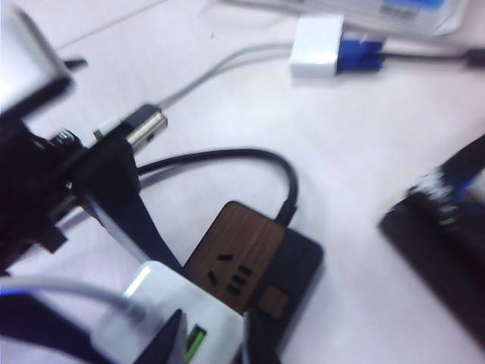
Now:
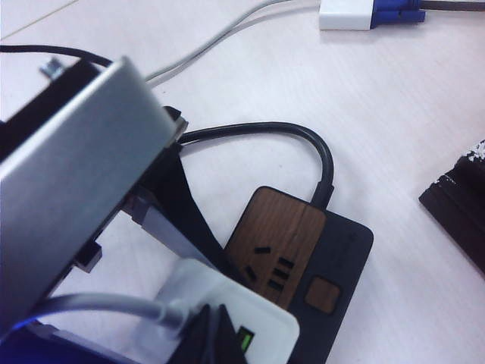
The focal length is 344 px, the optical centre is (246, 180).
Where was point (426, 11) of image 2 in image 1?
[384, 61]
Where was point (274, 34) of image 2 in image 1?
[252, 77]
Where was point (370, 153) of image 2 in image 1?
[334, 182]
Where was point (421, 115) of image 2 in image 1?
[380, 150]
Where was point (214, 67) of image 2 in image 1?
[197, 103]
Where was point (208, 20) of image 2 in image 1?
[193, 63]
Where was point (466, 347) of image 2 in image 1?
out of view
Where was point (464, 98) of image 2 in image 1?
[418, 135]
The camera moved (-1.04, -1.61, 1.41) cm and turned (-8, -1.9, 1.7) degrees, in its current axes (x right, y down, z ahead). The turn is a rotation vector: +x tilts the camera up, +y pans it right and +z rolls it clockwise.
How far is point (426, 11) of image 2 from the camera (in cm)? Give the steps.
Same point in image 1: (384, 61)
Lens distortion: small
Corrected for the turn = (384, 61) rotated by (8, 1.9, -1.7) degrees = (402, -3)
Parallax in x = 402 - 426 = -24 px
Pixels from centre = 402 - 246 = 156 px
Depth = (focal length * move right - pixels from centre * move ahead) / parallax = (344 * (-1.04) - 156 * 1.41) / (-24) = (-357.76 - 219.96) / (-24) = -577.72 / (-24) = 24.1 cm
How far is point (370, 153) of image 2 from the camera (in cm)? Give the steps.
Same point in image 1: (334, 182)
Lens distortion: small
Corrected for the turn = (334, 182) rotated by (8, 1.9, -1.7) degrees = (346, 131)
Parallax in x = 346 - 370 = -24 px
Pixels from centre = 346 - 246 = 100 px
Depth = (focal length * move right - pixels from centre * move ahead) / parallax = (344 * (-1.04) - 100 * 1.41) / (-24) = (-357.76 - 141) / (-24) = -498.76 / (-24) = 20.8 cm
